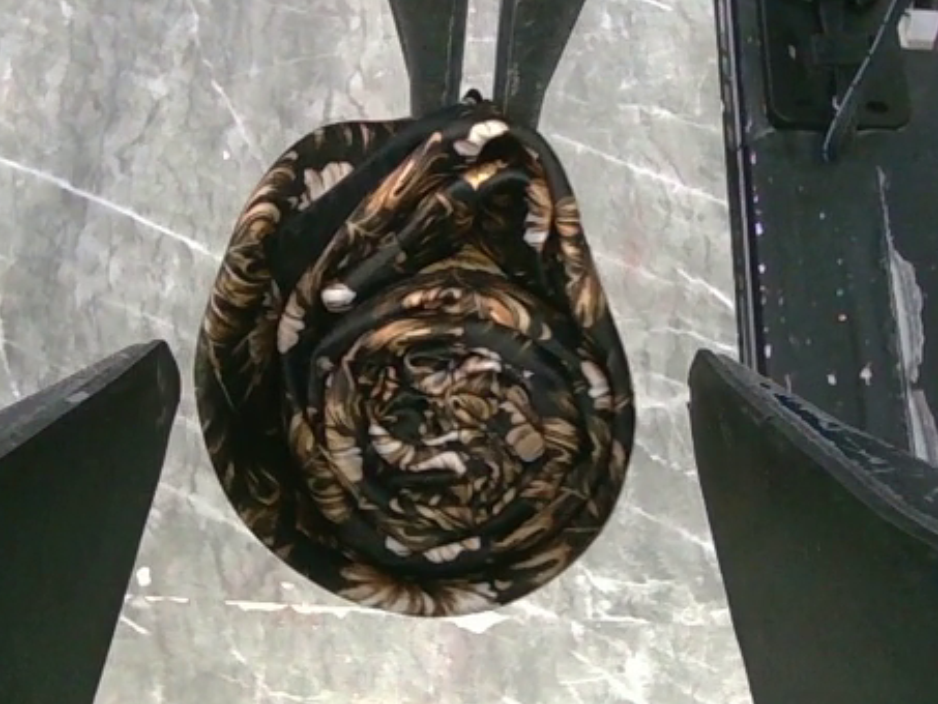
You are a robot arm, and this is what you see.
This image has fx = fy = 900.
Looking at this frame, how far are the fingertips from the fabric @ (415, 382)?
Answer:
The gap between the jaw tips and the fabric @ (415, 382) is about 0.7 cm.
